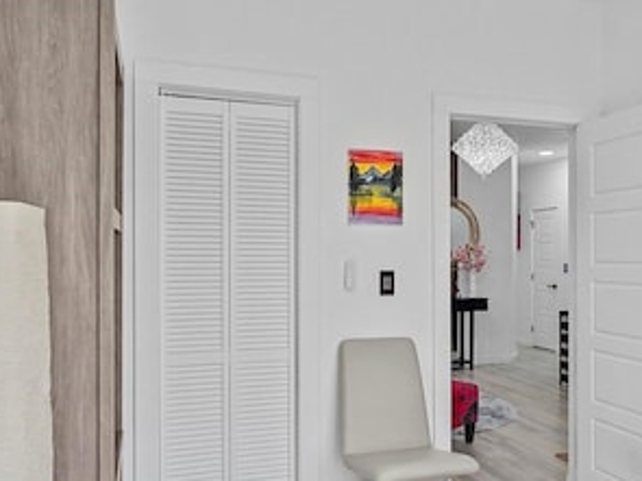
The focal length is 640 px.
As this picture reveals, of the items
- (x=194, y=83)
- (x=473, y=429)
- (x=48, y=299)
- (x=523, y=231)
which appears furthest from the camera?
(x=523, y=231)

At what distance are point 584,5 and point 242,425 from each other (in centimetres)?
285

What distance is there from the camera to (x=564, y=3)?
3.41m

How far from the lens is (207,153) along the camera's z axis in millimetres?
2898

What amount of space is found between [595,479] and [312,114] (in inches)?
91.8

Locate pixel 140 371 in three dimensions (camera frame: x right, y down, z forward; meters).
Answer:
(-0.75, 0.55, 2.75)

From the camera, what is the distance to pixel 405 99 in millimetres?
3124

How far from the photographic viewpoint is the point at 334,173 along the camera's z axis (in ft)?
9.86

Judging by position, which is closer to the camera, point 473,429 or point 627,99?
point 627,99

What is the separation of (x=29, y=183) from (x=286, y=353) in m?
1.48

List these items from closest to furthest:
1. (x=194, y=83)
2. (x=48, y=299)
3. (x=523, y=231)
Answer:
(x=48, y=299), (x=194, y=83), (x=523, y=231)

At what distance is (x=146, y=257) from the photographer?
277cm

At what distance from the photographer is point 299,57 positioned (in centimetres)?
298

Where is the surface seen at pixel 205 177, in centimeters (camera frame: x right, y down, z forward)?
(-50, -28, 289)

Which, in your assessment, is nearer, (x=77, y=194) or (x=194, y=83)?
(x=77, y=194)

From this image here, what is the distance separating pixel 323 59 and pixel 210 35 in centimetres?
52

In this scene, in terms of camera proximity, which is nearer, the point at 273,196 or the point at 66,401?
the point at 66,401

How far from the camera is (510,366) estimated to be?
7.40 metres

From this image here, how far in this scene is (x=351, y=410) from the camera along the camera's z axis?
286 cm

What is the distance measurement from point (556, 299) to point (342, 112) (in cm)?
621

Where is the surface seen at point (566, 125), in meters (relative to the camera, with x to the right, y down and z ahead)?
(1.34, -0.63, 3.39)

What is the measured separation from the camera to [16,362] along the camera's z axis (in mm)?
1582

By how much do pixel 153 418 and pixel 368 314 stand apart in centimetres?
105
